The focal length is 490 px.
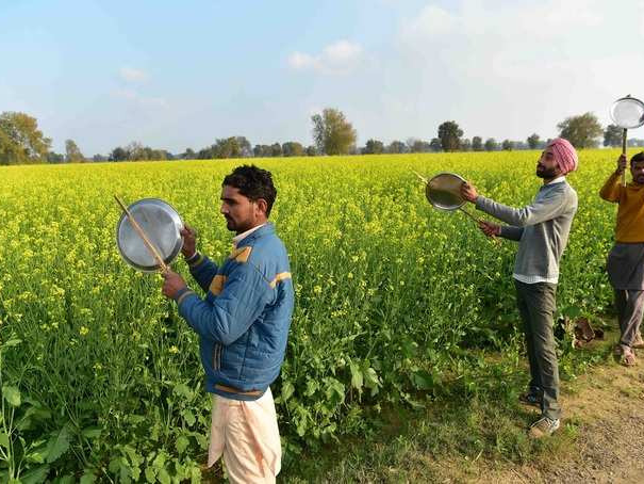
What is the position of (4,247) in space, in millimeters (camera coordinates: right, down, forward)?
(-2861, 53, 4404)

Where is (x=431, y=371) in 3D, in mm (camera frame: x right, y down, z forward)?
(987, 1165, 4430)

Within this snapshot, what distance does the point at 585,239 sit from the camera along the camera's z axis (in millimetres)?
6166

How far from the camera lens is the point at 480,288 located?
5.66 m

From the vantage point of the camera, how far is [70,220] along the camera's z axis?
6.91 metres

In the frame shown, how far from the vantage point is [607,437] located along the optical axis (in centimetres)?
389

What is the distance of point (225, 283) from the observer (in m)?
2.14

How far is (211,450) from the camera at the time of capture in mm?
2447

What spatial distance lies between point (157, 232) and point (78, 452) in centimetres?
157

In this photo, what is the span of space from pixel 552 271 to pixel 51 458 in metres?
3.51

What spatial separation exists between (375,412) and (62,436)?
2395 mm

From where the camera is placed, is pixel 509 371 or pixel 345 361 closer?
pixel 345 361

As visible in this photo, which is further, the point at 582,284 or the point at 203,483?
the point at 582,284

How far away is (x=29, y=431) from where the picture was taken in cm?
298

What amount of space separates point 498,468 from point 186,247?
2.70m

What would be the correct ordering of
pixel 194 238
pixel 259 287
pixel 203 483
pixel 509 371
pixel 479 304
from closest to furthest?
pixel 259 287, pixel 194 238, pixel 203 483, pixel 509 371, pixel 479 304

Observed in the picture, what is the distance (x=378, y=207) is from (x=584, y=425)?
6.02 m

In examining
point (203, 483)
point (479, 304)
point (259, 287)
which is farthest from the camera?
point (479, 304)

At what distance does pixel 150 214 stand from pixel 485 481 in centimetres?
283

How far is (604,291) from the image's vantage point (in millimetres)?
6160

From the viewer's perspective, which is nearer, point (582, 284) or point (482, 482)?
point (482, 482)

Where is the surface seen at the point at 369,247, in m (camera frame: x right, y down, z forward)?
(0.50, 0.06, 5.09)

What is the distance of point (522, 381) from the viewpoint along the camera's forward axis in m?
4.52
